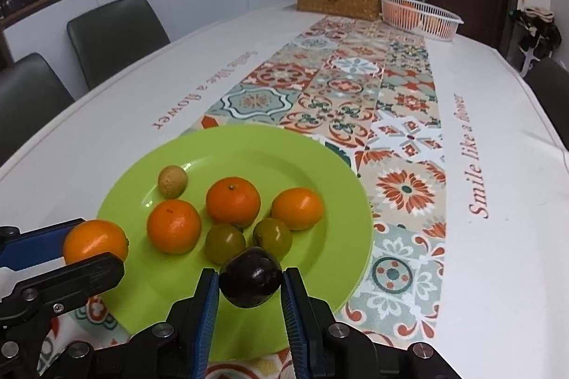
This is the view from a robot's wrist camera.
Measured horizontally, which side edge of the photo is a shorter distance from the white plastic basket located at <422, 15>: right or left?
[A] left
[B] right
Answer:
[B]
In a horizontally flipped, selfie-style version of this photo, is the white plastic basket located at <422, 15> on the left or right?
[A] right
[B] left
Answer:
[B]
